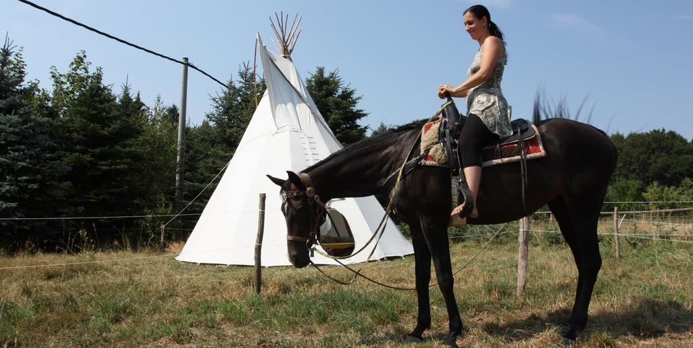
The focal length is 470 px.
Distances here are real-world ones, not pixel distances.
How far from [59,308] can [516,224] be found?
1115 cm

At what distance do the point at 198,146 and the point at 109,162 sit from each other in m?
9.45

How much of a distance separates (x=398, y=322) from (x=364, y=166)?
4.80 ft

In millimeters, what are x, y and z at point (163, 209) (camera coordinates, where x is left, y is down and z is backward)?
(5482, 1054, -14000)

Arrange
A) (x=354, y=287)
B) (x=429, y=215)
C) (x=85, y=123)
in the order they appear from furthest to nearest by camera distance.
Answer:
(x=85, y=123) → (x=354, y=287) → (x=429, y=215)

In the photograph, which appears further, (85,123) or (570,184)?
(85,123)

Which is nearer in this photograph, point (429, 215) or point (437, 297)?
point (429, 215)

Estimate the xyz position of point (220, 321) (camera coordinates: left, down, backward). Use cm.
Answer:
(118, 138, -439)

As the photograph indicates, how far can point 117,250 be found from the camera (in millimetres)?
11023

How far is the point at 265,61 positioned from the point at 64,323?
22.7ft

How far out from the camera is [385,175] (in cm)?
395

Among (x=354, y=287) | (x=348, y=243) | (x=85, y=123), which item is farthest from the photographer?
(x=85, y=123)

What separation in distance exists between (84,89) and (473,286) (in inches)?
463

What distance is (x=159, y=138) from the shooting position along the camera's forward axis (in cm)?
1650

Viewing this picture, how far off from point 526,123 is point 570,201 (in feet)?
2.34

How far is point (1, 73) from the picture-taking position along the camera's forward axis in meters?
10.6

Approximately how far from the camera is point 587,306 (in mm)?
3666

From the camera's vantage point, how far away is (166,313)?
15.3 feet

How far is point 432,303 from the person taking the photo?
477 centimetres

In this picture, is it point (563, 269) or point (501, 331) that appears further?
point (563, 269)

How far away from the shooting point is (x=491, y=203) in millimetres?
3643

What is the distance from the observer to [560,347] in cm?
341

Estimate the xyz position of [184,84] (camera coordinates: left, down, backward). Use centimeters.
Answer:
(530, -292, -1528)
